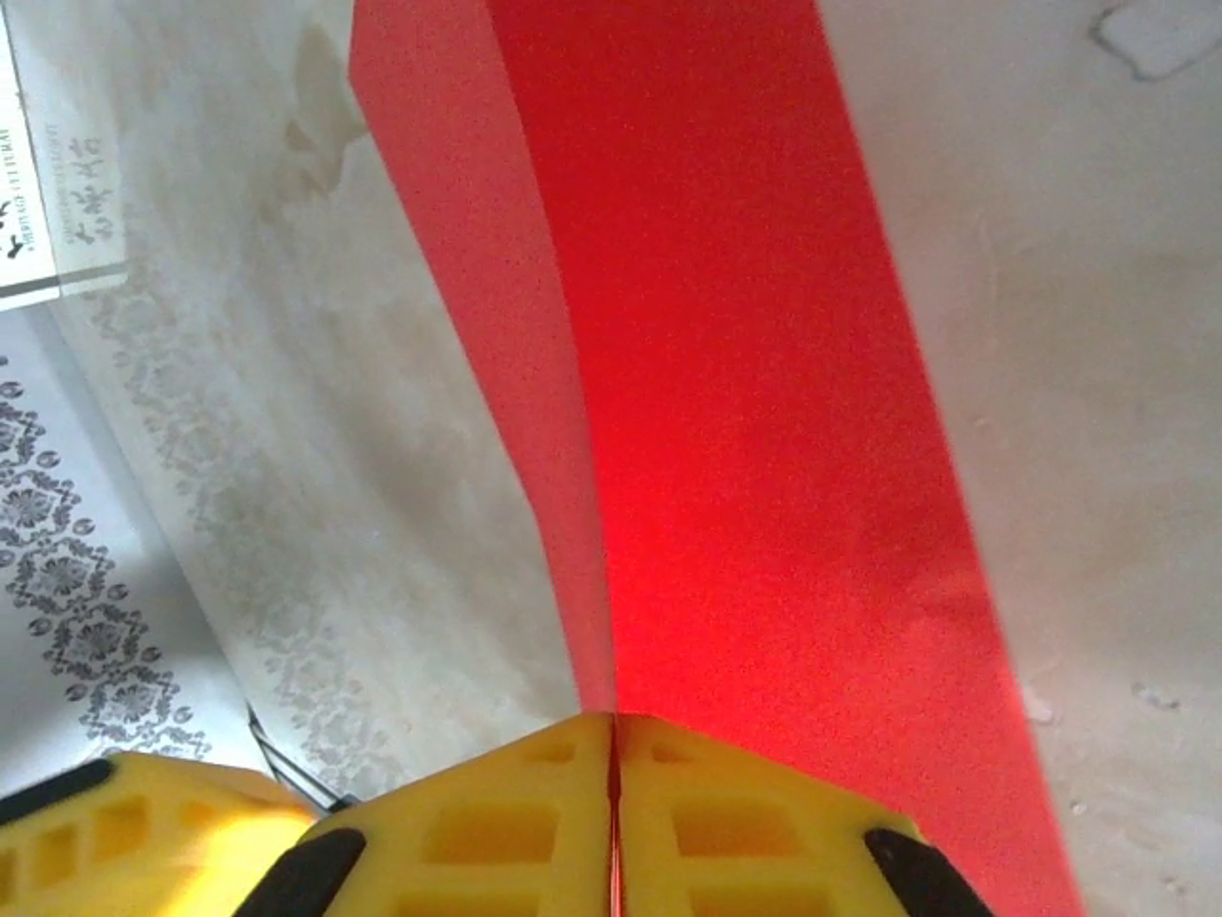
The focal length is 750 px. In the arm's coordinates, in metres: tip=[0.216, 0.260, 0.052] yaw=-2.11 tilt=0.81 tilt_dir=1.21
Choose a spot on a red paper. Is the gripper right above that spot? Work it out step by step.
Red paper: at (804, 612)
Spot straight below the gripper: (811, 584)
Error right in the picture ~ 0.000 m
Error up in the picture ~ -0.006 m
Picture right, in the arm's axes = (cos(yaw), sin(yaw)) = (cos(-2.11), sin(-2.11)) = (-0.513, -0.858)
Picture up, in the arm's axes = (-sin(yaw), cos(yaw)) = (0.858, -0.513)
Move = error right * picture right + error up * picture up = 0.000 * (-0.513, -0.858) + (-0.006) * (0.858, -0.513) = (-0.005, 0.003) m
Target = tip + move = (0.216, 0.260) + (-0.005, 0.003) = (0.211, 0.263) m
Length of the move = sqrt((-0.005)**2 + 0.003**2) = 0.006 m
Lined up (within 0.02 m)? 0.006 < 0.02, so yes
